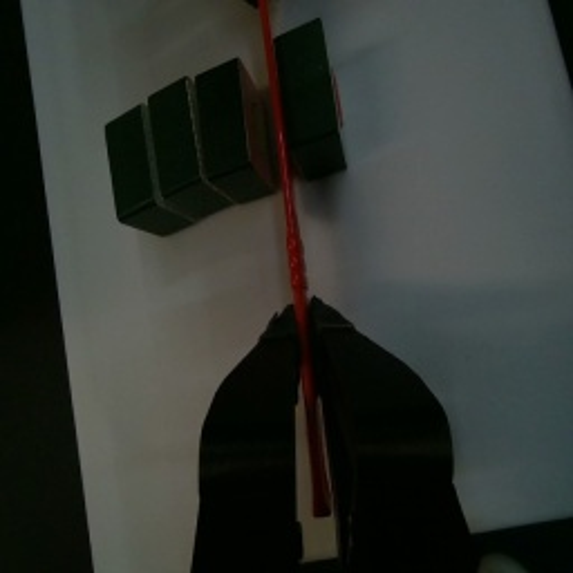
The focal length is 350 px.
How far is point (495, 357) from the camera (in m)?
0.15
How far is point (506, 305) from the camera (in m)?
0.15
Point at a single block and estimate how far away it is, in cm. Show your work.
Location: (312, 101)
Endpoints: (282, 104), (335, 96)
Span in the image = sqrt((335 - 282)**2 + (104 - 96)**2) = 54 px
Real span ~ 2.1 cm
Distance = focal length * real span / span in the image = 350 * 2.1 / 54 = 13.6 cm
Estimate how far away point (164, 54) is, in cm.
19.2
